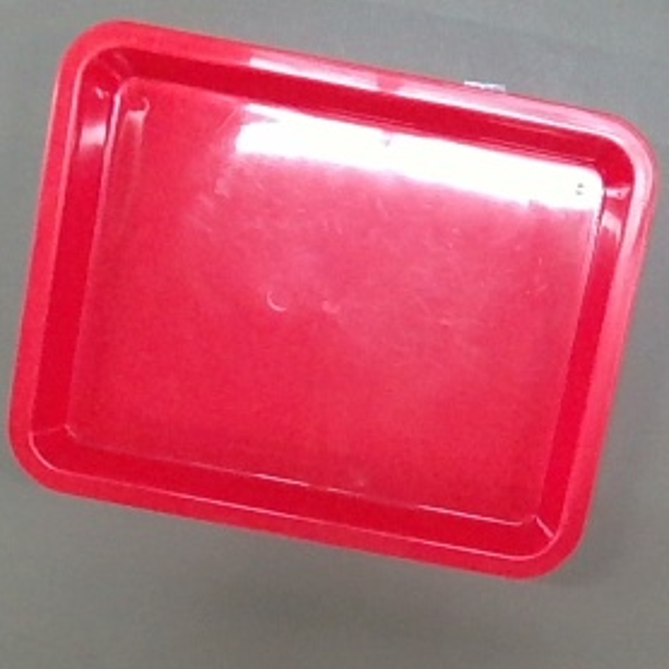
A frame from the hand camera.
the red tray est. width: 12.8 inches.
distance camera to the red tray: 21.2 inches.
